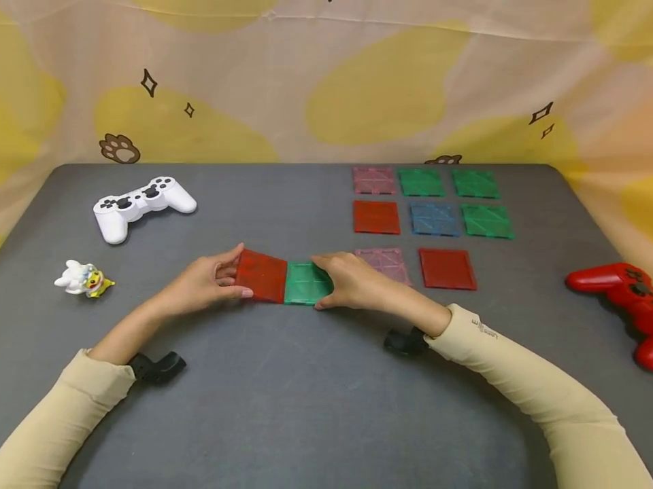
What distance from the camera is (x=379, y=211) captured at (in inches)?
22.75

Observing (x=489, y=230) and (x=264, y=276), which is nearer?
(x=264, y=276)

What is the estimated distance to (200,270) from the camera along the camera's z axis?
38.5cm

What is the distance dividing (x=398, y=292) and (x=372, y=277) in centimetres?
3.7

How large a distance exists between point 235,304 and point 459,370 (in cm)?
31.1

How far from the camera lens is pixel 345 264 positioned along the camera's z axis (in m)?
0.404

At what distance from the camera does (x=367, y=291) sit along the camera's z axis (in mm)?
378

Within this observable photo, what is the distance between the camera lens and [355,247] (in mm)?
531

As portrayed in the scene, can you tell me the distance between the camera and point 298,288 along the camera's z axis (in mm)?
473

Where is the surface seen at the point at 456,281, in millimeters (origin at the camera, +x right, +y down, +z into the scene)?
(194, 62, 502)

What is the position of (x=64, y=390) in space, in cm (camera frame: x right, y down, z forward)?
(-25.9, 16.1, 29.8)

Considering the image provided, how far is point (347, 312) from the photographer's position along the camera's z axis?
459mm

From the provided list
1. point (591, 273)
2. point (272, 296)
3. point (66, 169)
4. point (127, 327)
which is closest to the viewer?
point (127, 327)

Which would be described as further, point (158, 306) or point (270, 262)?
point (270, 262)

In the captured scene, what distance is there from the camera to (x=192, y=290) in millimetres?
373

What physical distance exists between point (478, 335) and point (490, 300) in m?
0.169

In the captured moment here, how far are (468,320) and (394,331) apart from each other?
3.95 inches

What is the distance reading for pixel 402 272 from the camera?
0.506m

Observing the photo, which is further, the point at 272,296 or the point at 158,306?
the point at 272,296

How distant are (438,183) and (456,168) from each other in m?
0.069

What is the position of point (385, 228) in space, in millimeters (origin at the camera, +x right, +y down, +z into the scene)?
(99, -29, 556)

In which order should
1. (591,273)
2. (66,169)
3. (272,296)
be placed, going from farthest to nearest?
(66,169), (591,273), (272,296)

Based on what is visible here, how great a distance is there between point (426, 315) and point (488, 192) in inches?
15.12
